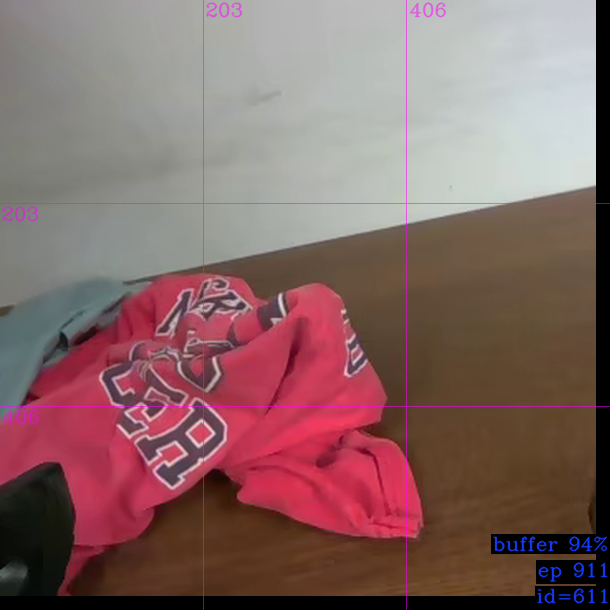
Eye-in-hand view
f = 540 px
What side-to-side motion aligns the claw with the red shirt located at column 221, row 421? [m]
Left: 0.062 m.

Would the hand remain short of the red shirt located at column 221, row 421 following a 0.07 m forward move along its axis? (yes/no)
Yes.

